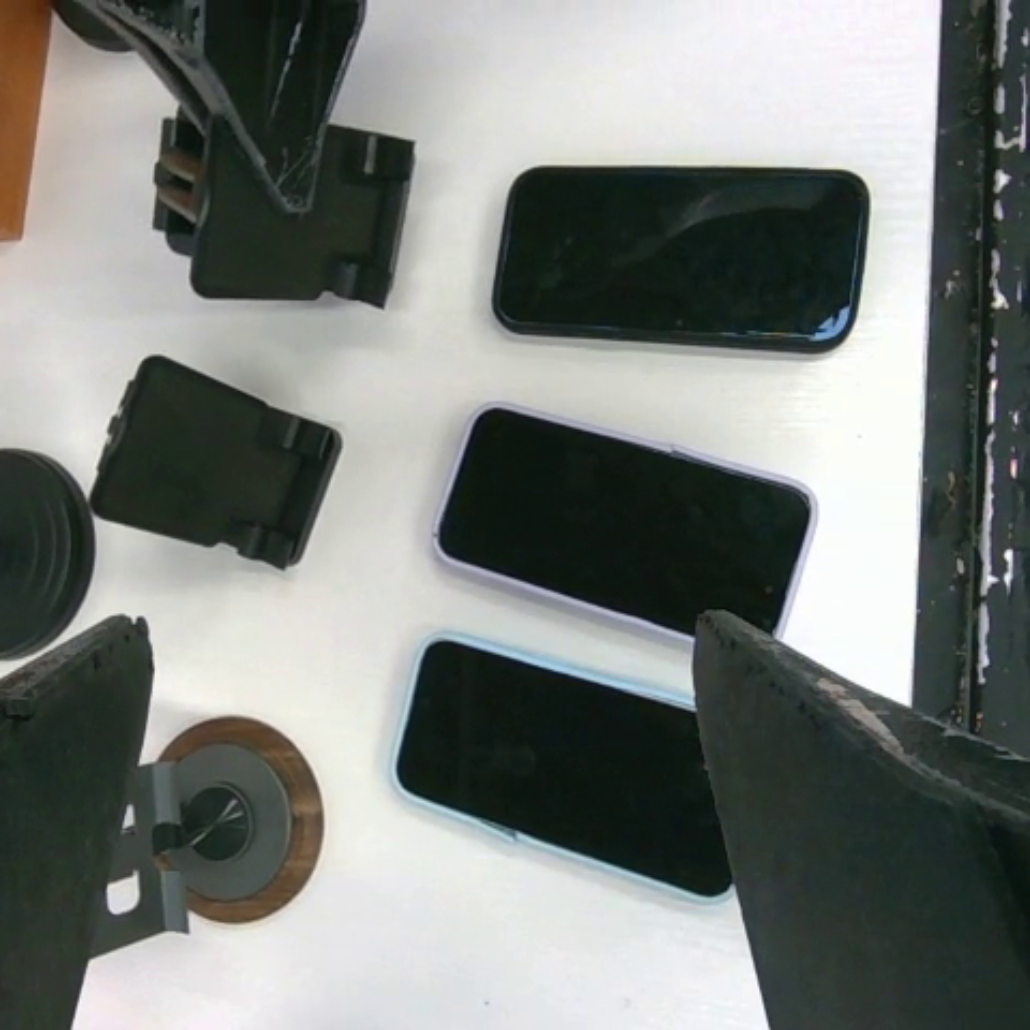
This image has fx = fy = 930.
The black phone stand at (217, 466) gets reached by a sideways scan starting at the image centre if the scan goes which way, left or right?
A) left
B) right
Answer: A) left
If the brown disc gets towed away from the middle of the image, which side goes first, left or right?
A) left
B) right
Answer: A) left
